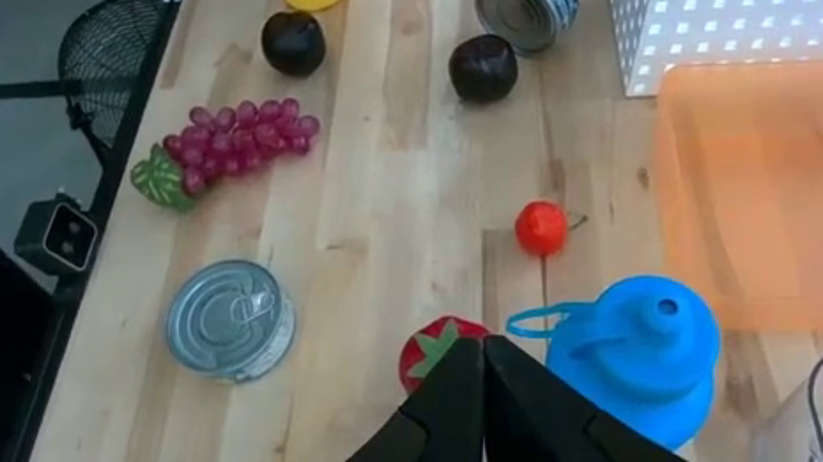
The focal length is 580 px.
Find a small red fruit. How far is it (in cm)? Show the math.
Pixel: (542, 220)
Edges: (541, 202), (541, 255)
Span in the image = 255 - 202 = 53 px
True span ~ 3.8 cm
Distance = focal length * true span / span in the image = 580 * 3.8 / 53 = 41.6 cm
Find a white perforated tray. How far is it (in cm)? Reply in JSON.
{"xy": [705, 7], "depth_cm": 40.5}
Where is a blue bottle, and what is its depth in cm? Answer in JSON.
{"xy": [634, 342], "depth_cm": 20.4}
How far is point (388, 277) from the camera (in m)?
0.44
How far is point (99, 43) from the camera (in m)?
1.13
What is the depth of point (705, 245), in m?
0.42
